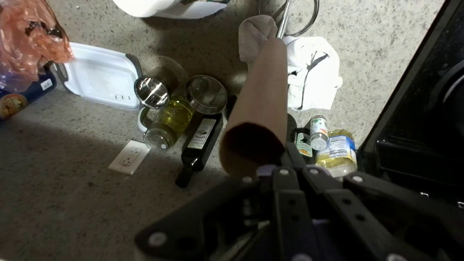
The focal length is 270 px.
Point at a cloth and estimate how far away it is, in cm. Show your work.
Location: (258, 28)
Endpoints: (239, 55), (268, 15)
Apparent size = sqrt((268 - 239)^2 + (55 - 15)^2) = 49 px
Actual size ≈ 11.5 cm
Distance from the camera = focal length * actual size / apparent size = 270 * 11.5 / 49 = 63.4 cm
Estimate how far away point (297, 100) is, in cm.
66.3
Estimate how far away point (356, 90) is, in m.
0.671
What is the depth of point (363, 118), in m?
0.715
